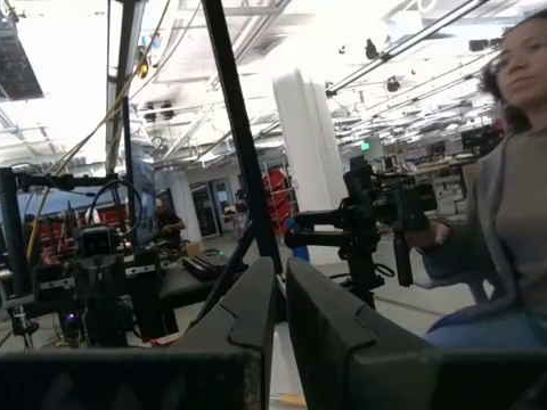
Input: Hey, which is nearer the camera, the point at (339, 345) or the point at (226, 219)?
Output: The point at (339, 345)
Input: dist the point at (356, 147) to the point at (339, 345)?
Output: 5.12m
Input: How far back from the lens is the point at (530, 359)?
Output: 0.04m
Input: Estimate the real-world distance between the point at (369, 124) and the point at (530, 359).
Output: 5.22m
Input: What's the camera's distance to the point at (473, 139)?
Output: 4.93m
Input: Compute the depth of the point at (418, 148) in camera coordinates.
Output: 4.99m
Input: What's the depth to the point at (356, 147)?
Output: 5.01m
